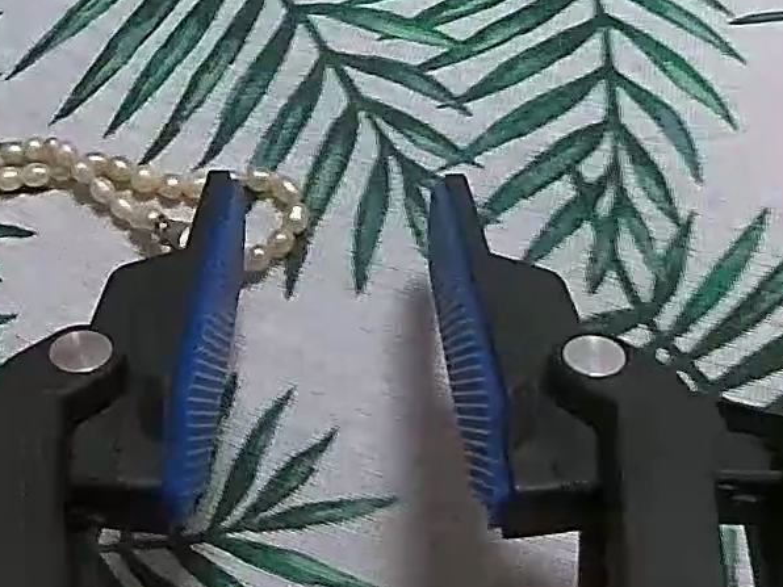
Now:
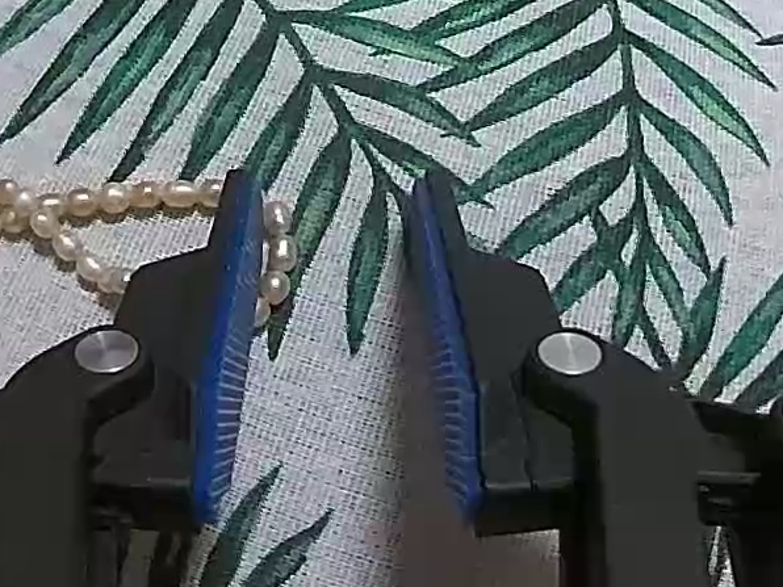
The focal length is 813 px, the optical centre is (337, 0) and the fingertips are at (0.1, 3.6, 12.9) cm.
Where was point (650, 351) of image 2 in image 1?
[624, 291]
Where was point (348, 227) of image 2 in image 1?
[355, 185]
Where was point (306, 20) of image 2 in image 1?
[321, 12]
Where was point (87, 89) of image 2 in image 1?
[131, 75]
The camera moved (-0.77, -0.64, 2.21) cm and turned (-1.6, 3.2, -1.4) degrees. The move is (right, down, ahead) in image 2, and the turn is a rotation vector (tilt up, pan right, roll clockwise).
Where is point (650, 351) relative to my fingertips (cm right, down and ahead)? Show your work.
Same point in image 1: (624, 291)
Lens distortion: too large to triangulate
Estimated depth: about 11.3 cm
Right of the camera: about 5.0 cm
Down from the camera: about 5.6 cm
From the fingertips = (right, down, depth) - fingertips = (5.0, 5.6, 11.3) - (0.1, 3.6, 12.9) = (4.9, 2.0, -1.6) cm
Between the fingers? maybe
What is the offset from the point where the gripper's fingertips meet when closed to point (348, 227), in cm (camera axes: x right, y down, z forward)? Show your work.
Same point in image 1: (355, 185)
Lens distortion: small
Corrected for the turn = (355, 185) rotated by (1.6, -3.2, 1.4) degrees = (305, 161)
Disparity in y = 161 - 227 = -66 px
Pixels from centre = 161 - 0 = 161 px
Depth = (focal length * move down - pixels from centre * move ahead) / disparity = (813 * (-0.64) - 161 * 2.21) / (-66) = (-520.32 - 355.81) / (-66) = -876.13 / (-66) = 13.3 cm
Right of the camera = (x - centre x) * depth / focal length = (348 - 337) * 13.3 / 813 = 0.2 cm
Down from the camera = (y - centre y) * depth / focal length = (227 - 0) * 13.3 / 813 = 3.7 cm
From the fingertips = (right, down, depth) - fingertips = (0.2, 3.7, 13.3) - (0.1, 3.6, 12.9) = (0.1, 0.1, 0.4) cm
Between the fingers? yes
